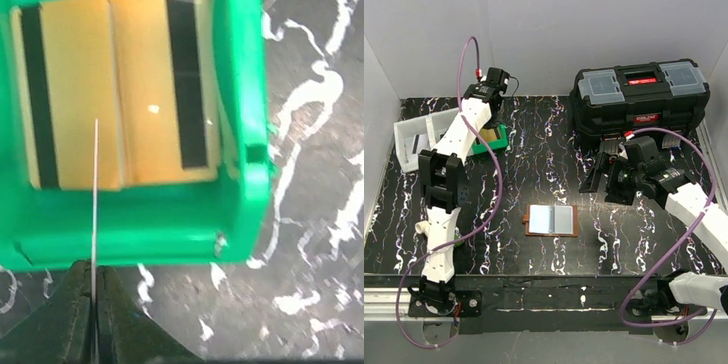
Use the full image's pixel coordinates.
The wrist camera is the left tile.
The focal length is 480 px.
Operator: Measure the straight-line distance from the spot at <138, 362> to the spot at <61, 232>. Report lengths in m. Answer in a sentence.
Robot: The direct distance between the spot at <138, 362> and the spot at <61, 232> works out to 0.146 m.
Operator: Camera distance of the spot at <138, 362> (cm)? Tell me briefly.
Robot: The spot at <138, 362> sits 7.4 cm from the camera.
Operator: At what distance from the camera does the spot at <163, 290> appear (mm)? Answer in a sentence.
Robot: The estimated depth of the spot at <163, 290> from the camera is 260 mm.
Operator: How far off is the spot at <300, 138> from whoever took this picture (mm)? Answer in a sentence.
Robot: The spot at <300, 138> has a depth from the camera of 245 mm.
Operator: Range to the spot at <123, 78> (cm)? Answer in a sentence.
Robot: The spot at <123, 78> lies at roughly 22.3 cm from the camera.
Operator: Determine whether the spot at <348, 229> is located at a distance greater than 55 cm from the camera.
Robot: Nope
